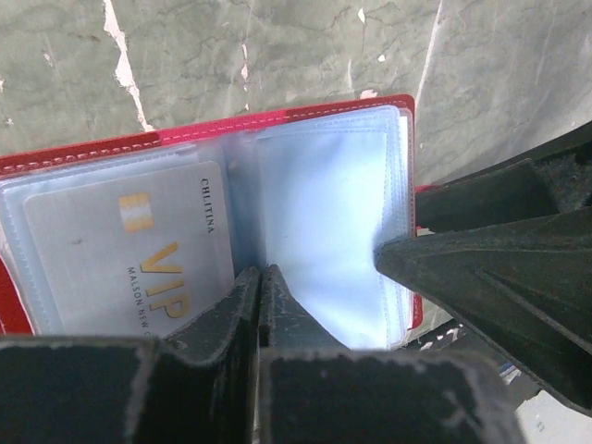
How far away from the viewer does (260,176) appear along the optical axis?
13.0 cm

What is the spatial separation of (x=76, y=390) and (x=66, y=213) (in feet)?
0.289

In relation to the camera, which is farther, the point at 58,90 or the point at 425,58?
the point at 425,58

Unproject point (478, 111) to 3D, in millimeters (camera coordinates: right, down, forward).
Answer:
(85, -52, 189)

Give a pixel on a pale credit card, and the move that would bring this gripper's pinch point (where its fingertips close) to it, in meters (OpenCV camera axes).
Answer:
[119, 244], offset (-0.039, -0.012, -0.035)

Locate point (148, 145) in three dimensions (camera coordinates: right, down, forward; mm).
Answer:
(-44, -23, 118)

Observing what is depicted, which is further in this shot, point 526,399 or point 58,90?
point 526,399

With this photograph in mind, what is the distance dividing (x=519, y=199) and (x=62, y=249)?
156mm

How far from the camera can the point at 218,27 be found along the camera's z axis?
0.396 feet

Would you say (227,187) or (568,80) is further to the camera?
(568,80)

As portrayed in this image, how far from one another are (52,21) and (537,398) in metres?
0.392

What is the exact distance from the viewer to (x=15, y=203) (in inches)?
3.89

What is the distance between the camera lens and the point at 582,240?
10.3 centimetres

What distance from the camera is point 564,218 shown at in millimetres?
111

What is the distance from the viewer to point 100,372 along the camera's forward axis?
32mm

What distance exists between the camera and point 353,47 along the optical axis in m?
0.146

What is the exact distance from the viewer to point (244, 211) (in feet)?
0.435

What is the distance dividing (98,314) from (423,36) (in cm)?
15.5
